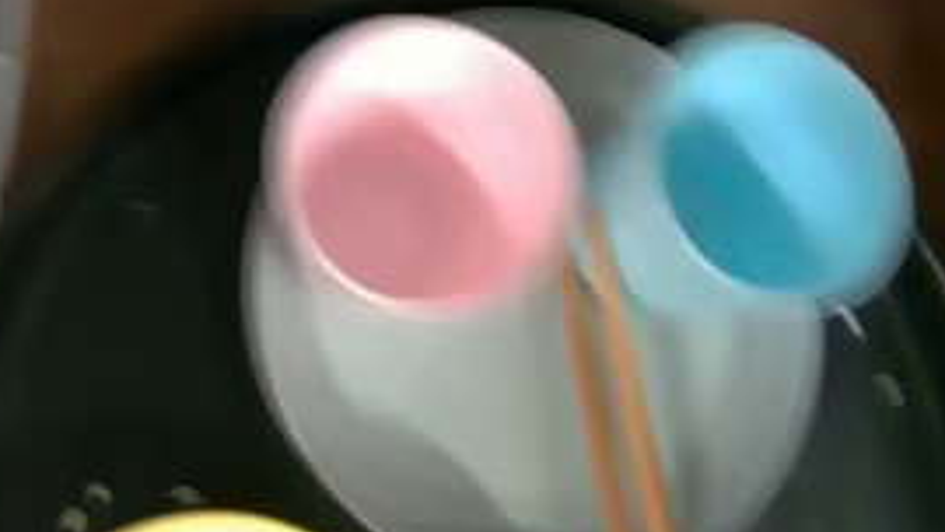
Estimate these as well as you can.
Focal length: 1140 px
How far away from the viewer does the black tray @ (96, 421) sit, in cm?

34.9 cm

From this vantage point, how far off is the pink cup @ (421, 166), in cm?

31.4 cm

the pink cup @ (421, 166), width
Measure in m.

0.081 m

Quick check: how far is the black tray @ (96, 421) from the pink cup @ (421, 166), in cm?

12.8 cm

